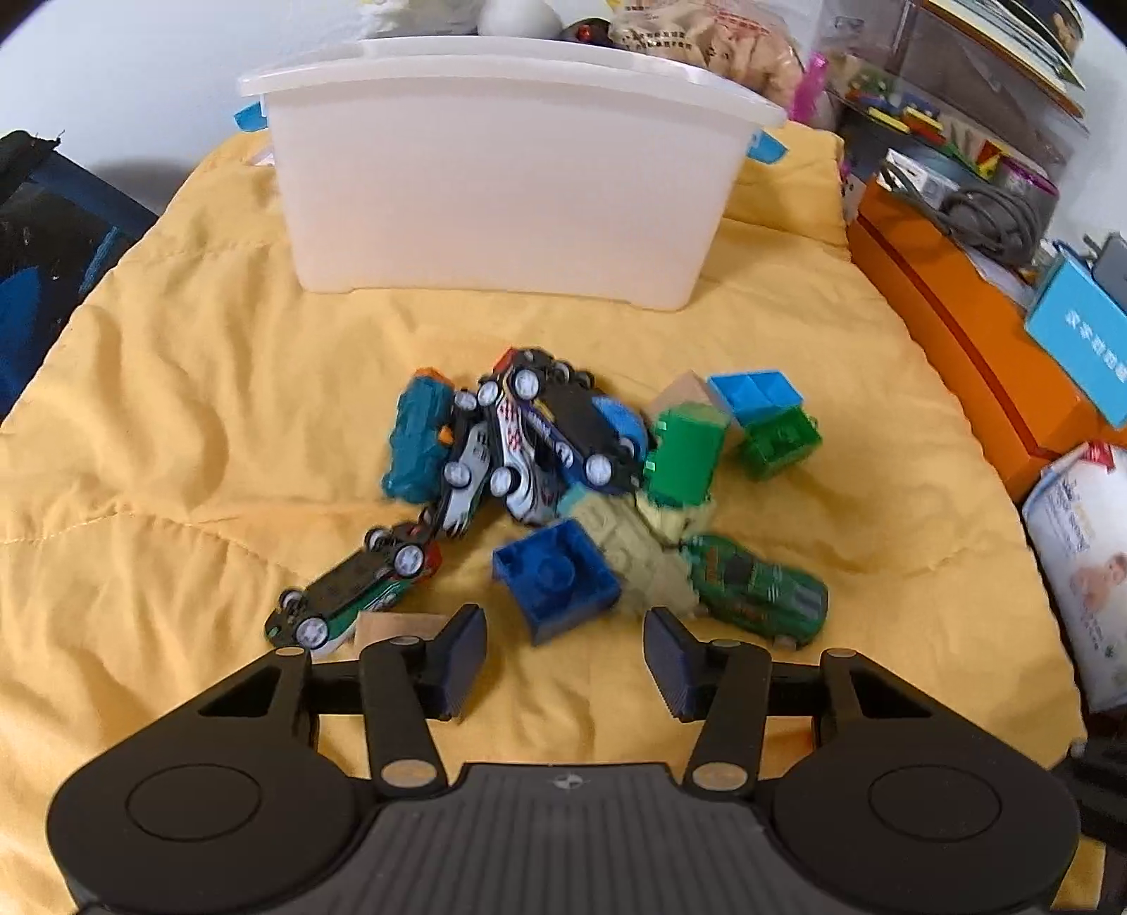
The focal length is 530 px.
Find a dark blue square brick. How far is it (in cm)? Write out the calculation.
Position in the image: (558, 581)
Edges: (530, 534), (583, 622)
Apparent size = √((583 − 530)² + (622 − 534)²) = 103 px
True size ≈ 3.4 cm
Depth = focal length × true size ÷ apparent size = 530 × 3.4 ÷ 103 = 17.5 cm
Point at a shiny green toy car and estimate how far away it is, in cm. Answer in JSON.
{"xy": [758, 588], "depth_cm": 17.9}
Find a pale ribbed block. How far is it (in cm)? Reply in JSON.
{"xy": [638, 556], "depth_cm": 18.0}
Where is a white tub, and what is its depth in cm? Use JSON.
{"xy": [508, 203], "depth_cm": 23.6}
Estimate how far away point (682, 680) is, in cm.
10.2
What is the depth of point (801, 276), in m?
0.351
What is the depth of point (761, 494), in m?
0.226
